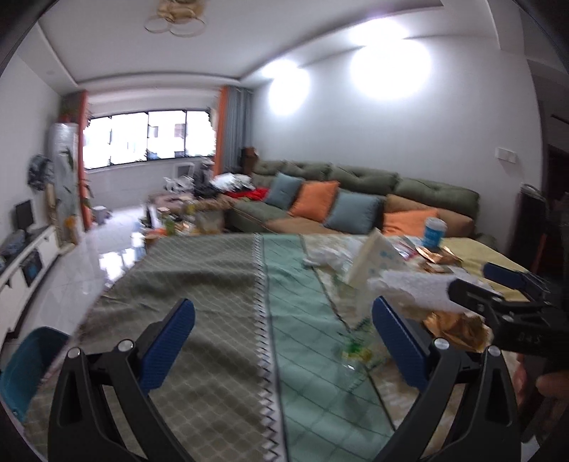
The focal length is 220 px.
Which is closest to the camera between the surface at (432, 193) and the surface at (355, 211)?
A: the surface at (355, 211)
B: the surface at (432, 193)
B: the surface at (432, 193)
Which is closest to the camera between the surface at (175, 111) and the surface at (275, 57)?
A: the surface at (175, 111)
B: the surface at (275, 57)
B: the surface at (275, 57)
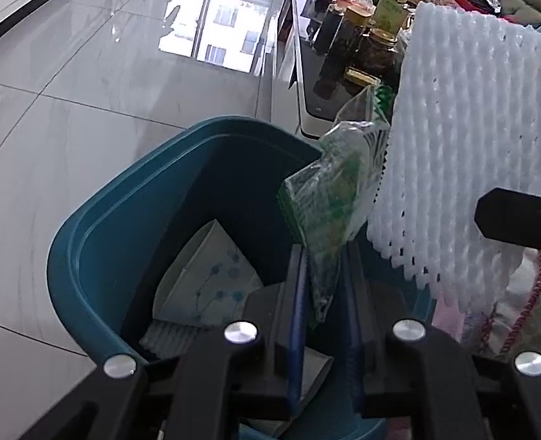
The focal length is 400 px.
Which is closest to the camera between the surface at (94, 171) and the surface at (39, 28)?
A: the surface at (94, 171)
B: the surface at (39, 28)
A: the surface at (94, 171)
Which is closest to the camera between the surface at (257, 24) and the surface at (174, 111)?
A: the surface at (174, 111)
B: the surface at (257, 24)
A: the surface at (174, 111)
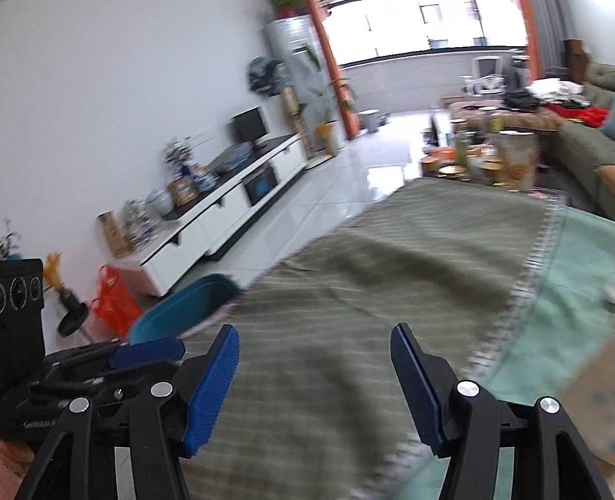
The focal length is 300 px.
Which is closest to the camera between the surface at (438, 103) and the surface at (135, 42)?
A: the surface at (135, 42)
B: the surface at (438, 103)
A: the surface at (135, 42)
Which is closest to the camera between the surface at (542, 150) and the surface at (430, 24)?
A: the surface at (430, 24)
B: the surface at (542, 150)
B: the surface at (542, 150)
